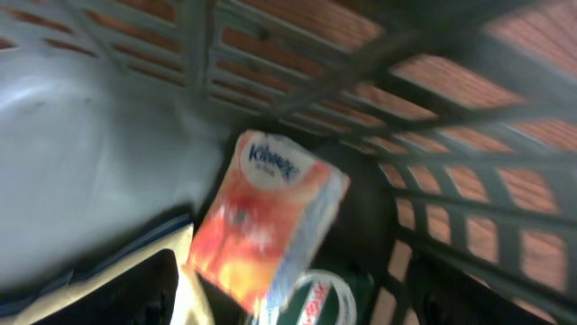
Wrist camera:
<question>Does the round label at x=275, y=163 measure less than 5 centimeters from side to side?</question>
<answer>yes</answer>
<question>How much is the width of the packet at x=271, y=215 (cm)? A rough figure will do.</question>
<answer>5 centimeters</answer>
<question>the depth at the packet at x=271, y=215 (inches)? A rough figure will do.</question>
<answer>5 inches</answer>
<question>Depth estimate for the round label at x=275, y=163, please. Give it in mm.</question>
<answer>134 millimeters</answer>
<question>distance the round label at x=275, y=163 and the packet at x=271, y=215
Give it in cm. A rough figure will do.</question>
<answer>2 centimeters</answer>
